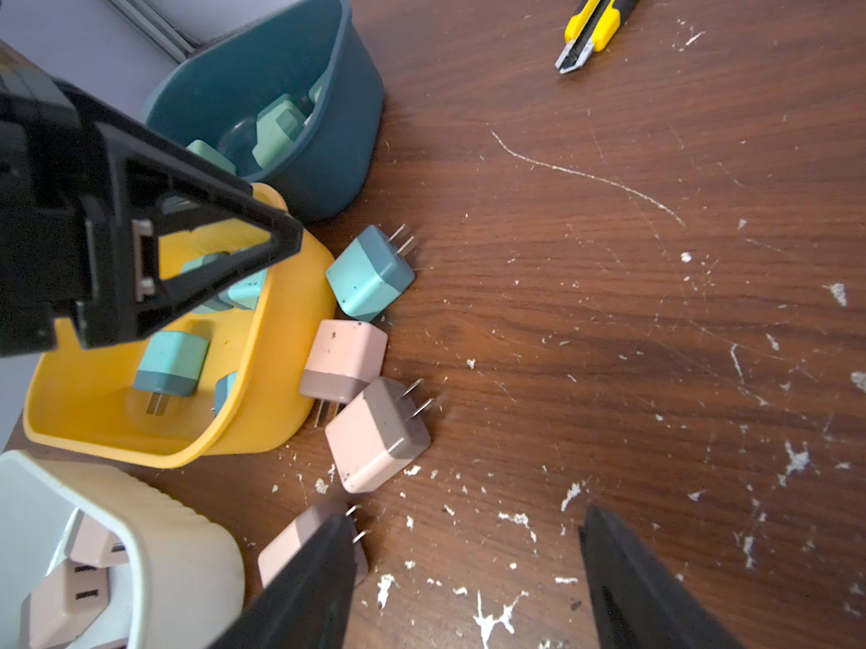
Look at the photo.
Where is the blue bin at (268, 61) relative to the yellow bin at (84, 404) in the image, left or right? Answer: Right.
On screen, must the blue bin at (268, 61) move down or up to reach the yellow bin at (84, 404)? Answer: Down.
